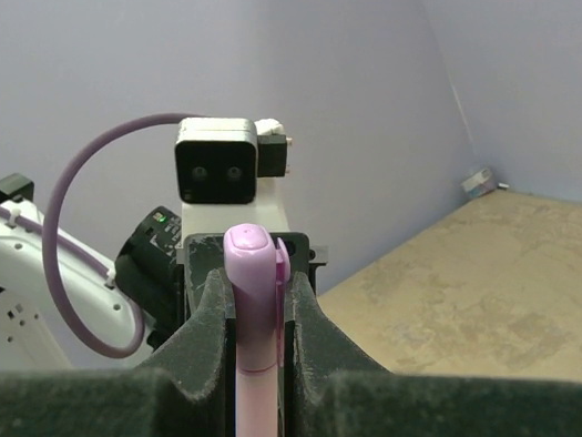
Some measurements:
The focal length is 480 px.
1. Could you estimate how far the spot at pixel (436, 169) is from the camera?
approx. 93.9 centimeters
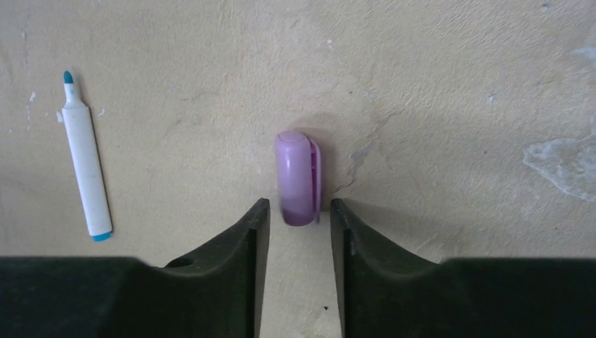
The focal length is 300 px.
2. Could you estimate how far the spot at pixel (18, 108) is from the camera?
approx. 19.7 centimeters
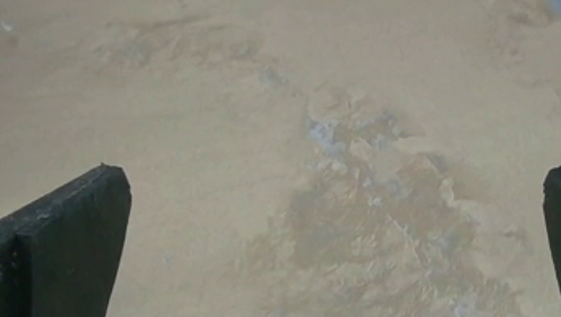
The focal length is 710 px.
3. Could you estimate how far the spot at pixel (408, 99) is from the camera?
approx. 33.3 centimeters
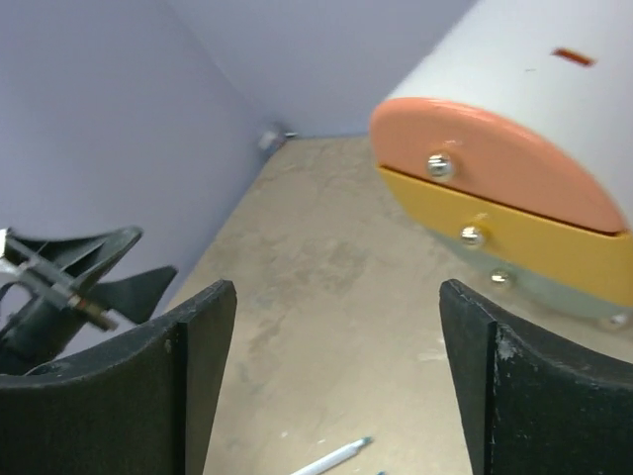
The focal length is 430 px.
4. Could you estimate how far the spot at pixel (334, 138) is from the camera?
approx. 81.5 centimeters
